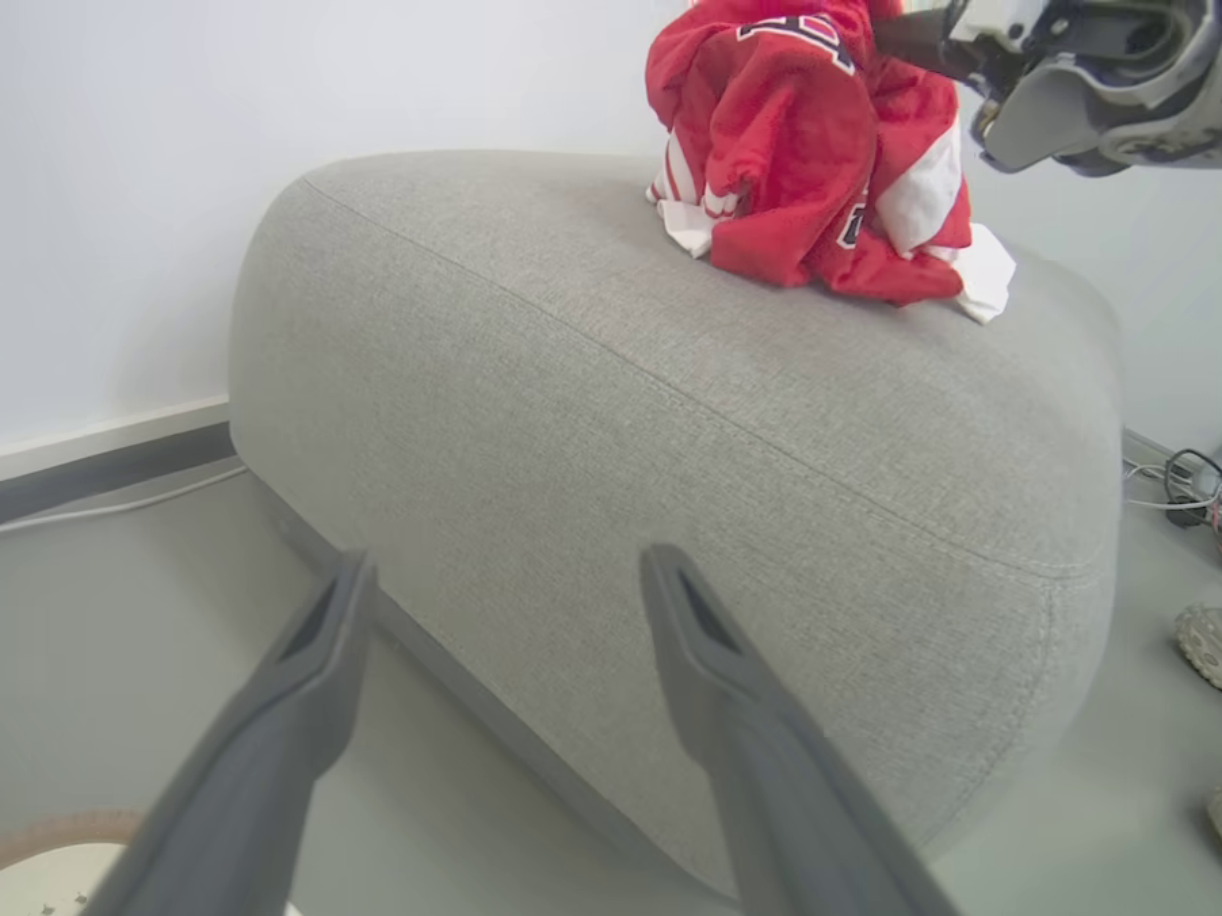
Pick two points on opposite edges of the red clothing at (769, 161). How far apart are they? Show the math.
Actual size ≈ 16.6 cm
Edges: (663, 161), (961, 161)
Size in pixels = 961 - 663 = 298 px
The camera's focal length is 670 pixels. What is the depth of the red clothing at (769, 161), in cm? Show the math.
Depth = focal length × actual size / size in pixels = 670 × 16.6 / 298 = 37.3 cm
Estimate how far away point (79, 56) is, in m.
0.44
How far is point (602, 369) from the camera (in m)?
0.32
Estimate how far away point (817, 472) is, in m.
0.28
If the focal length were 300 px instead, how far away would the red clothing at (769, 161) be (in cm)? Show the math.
Depth = focal length × actual size / size in pixels = 300 × 16.6 / 298 = 16.7 cm
